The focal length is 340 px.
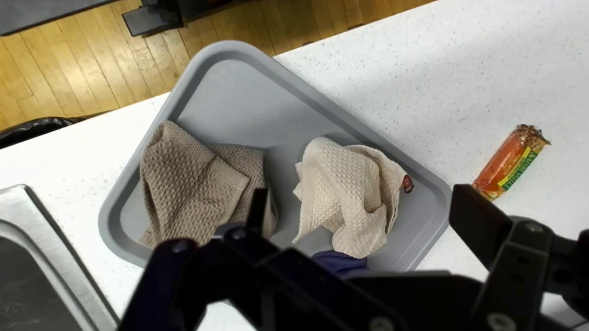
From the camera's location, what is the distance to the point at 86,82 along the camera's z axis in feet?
3.824

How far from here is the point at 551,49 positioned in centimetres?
46.0

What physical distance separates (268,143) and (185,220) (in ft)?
0.441

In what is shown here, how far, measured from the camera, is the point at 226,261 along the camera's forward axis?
10.6 centimetres

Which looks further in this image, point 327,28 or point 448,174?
point 327,28

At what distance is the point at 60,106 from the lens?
117.0 cm

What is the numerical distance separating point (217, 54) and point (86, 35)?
101.8cm

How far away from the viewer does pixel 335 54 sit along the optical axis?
1.345 ft

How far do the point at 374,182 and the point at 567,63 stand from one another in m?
0.337

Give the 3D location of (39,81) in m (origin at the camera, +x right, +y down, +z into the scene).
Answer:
(-0.872, -0.273, 1.137)

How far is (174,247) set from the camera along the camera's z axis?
0.105 m

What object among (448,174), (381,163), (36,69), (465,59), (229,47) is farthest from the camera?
(36,69)

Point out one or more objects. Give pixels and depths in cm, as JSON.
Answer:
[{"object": "wrapped snack bar", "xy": [511, 161], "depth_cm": 47.1}, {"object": "cream waffle-weave cloth", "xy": [345, 192], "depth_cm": 36.3}]

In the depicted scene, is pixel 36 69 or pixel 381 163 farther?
pixel 36 69

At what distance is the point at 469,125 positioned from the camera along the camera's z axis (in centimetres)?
47.0

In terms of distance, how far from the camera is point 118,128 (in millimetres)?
389

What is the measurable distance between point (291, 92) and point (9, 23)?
0.324 m

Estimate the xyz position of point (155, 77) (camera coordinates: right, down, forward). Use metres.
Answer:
(-0.508, -0.301, 1.203)
